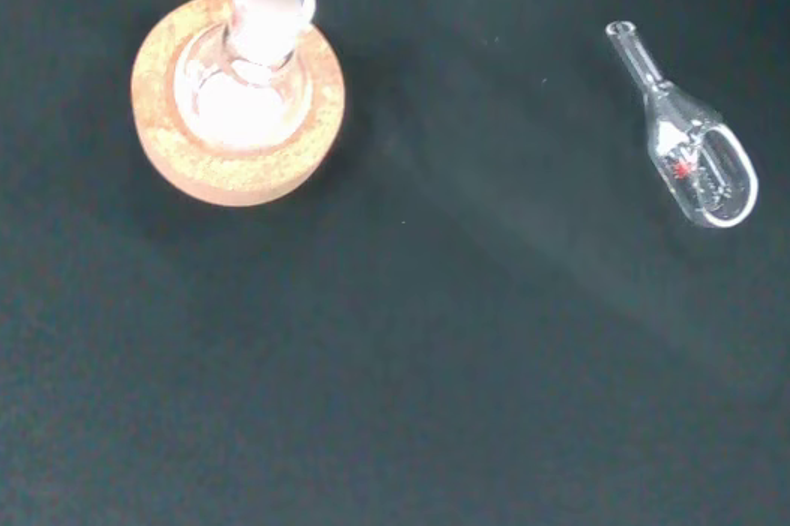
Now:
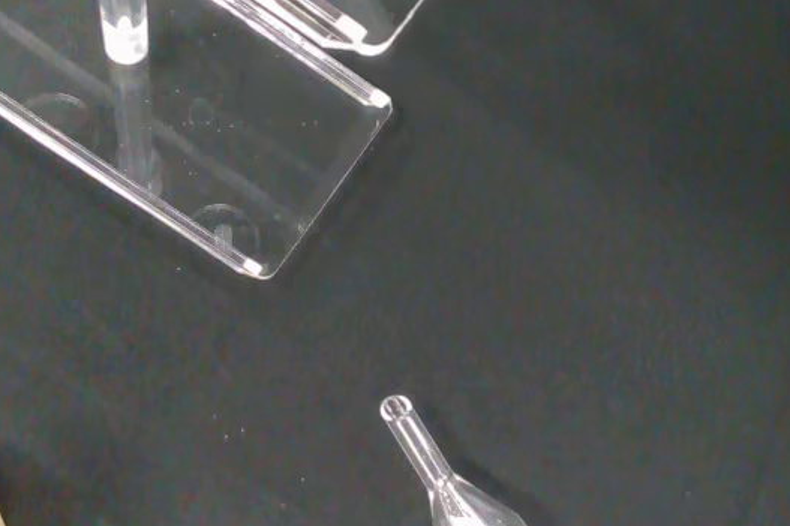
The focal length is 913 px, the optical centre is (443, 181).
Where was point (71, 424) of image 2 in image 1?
[372, 15]
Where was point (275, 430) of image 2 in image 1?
[524, 37]
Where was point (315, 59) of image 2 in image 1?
out of view
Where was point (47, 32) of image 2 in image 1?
out of view
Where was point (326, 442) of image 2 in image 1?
[563, 50]
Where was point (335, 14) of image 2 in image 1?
out of view
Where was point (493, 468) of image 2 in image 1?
[694, 83]
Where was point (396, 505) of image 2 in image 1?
[619, 102]
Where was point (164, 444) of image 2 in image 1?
[442, 37]
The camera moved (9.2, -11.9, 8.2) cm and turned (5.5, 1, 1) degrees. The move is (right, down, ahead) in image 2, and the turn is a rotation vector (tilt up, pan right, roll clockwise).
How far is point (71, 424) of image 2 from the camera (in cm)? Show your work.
Match in image 1: (372, 15)
Lens distortion: small
Without the rotation = (372, 15) rotated by (-5.5, -1, -1) degrees = (355, 105)
Shift in y = 105 - 424 = -319 px
Pixels from centre = 105 - 181 = -76 px
Depth = (focal length · move down - pixels from centre · move ahead) / shift = (913 · (-11.9) - (-76) · 8.2) / (-319) = (-10864.7 - (-623.2)) / (-319) = -10241.5 / (-319) = 32.1 cm
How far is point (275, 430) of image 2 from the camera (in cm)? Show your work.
Match in image 1: (524, 37)
Lens distortion: small
Without the rotation = (524, 37) rotated by (-5.5, -1, -1) degrees = (505, 125)
Shift in y = 125 - 430 = -305 px
Pixels from centre = 125 - 181 = -56 px
Depth = (focal length · move down - pixels from centre · move ahead) / shift = (913 · (-11.9) - (-56) · 8.2) / (-305) = (-10864.7 - (-459.2)) / (-305) = -10405.5 / (-305) = 34.1 cm
